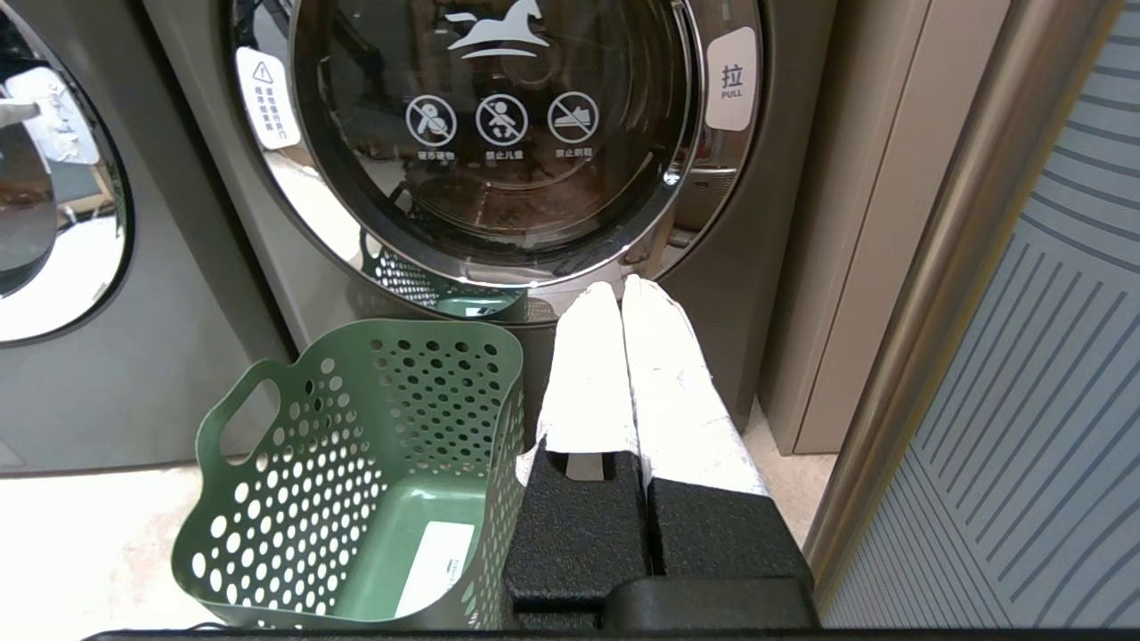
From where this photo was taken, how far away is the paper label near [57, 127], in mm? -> Approximately 619 mm.
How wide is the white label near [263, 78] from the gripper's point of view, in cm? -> Around 4.8 cm, I'd say.
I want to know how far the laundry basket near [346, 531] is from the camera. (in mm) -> Roughly 784 mm.
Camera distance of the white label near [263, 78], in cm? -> It's roughly 57.3 cm from the lens.
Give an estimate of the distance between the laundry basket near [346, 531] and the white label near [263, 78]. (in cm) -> Approximately 56.1 cm.
